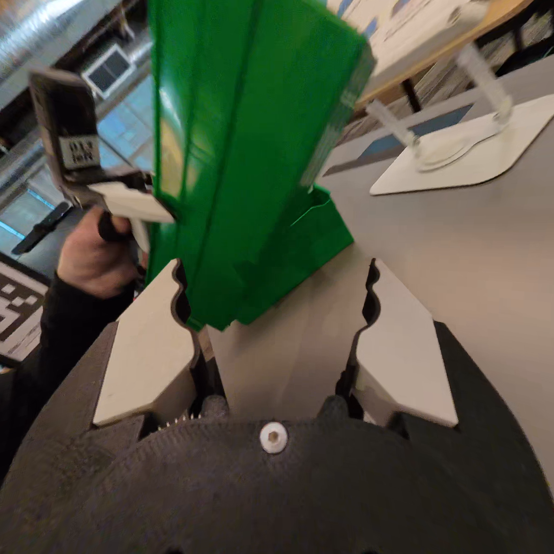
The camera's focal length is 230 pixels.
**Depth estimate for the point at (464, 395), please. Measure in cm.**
about 6.2 cm

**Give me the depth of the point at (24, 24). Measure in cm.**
about 210.7 cm

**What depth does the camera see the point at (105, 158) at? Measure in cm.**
about 428.2 cm

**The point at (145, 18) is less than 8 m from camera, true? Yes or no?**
yes

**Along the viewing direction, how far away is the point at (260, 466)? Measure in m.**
about 0.045 m

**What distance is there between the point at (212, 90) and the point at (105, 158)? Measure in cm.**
about 559.3 cm

